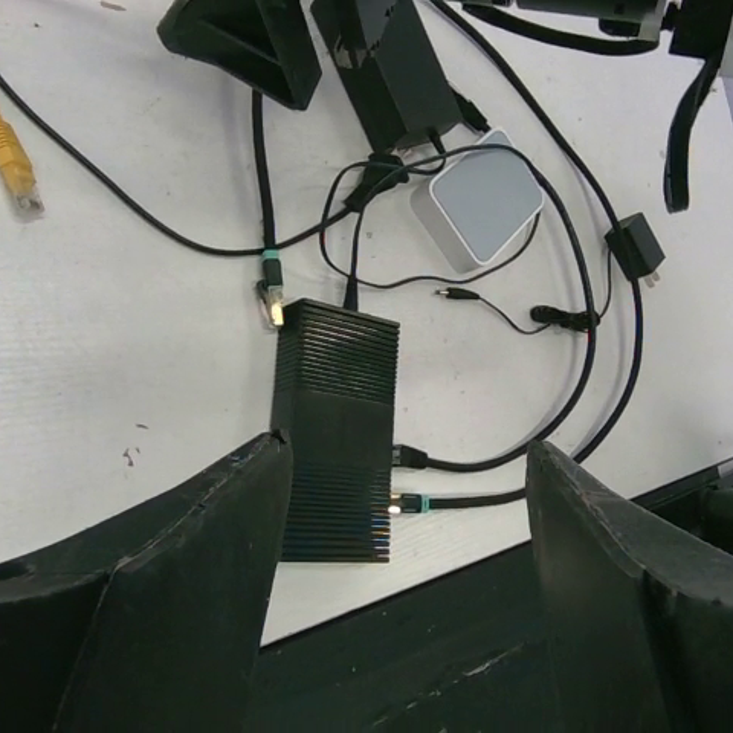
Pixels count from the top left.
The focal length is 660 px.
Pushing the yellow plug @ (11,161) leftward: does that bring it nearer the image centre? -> no
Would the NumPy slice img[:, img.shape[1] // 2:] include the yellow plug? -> no
